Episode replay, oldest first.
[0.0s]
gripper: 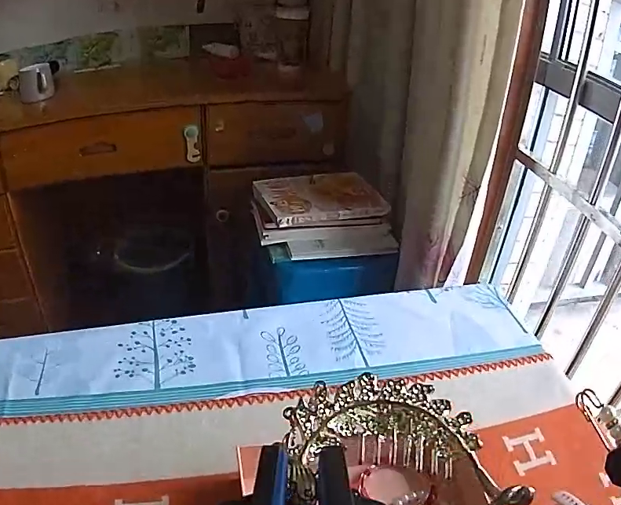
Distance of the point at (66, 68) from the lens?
~138.3 cm
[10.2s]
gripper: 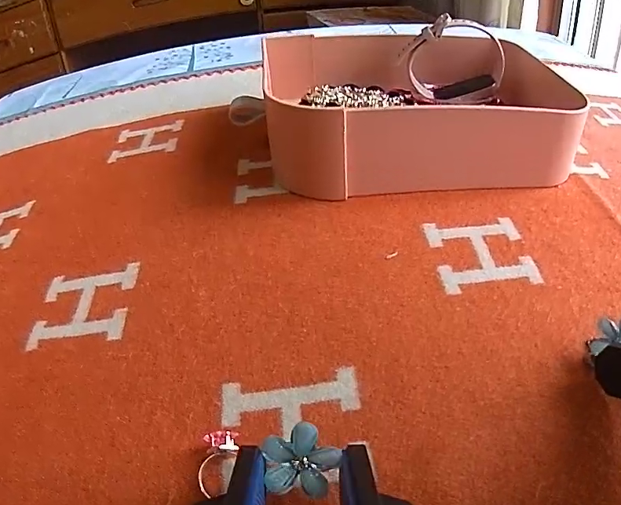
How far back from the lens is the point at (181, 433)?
~14.5 cm
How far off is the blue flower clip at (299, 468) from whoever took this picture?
~11.8 cm
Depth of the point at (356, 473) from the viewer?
~9.6 cm
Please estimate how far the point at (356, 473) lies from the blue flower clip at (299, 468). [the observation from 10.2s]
~2.7 cm
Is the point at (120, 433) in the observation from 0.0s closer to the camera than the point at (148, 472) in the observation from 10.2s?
no
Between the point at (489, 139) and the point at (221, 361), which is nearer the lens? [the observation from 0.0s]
the point at (221, 361)
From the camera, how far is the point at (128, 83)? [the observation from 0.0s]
~117.9 cm
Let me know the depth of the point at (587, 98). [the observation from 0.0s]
~75.7 cm
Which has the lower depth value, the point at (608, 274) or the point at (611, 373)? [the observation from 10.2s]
the point at (611, 373)
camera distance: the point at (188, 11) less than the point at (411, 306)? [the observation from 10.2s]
no
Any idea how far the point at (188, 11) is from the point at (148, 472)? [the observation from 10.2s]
~115.0 cm
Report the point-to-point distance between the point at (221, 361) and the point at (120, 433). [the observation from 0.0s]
~12.8 cm
